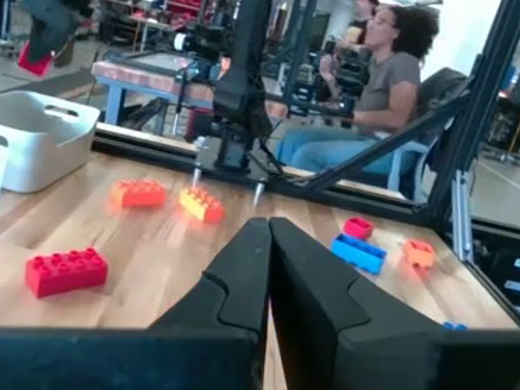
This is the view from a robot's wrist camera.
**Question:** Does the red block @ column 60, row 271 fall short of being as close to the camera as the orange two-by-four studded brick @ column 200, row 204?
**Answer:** no

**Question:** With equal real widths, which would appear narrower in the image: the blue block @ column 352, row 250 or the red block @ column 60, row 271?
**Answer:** the blue block

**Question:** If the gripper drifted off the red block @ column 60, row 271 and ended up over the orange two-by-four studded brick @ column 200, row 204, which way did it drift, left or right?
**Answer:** right

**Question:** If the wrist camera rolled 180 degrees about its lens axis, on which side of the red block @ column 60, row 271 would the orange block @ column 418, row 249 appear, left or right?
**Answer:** left

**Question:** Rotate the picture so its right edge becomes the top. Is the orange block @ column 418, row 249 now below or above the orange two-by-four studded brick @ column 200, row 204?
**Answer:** above

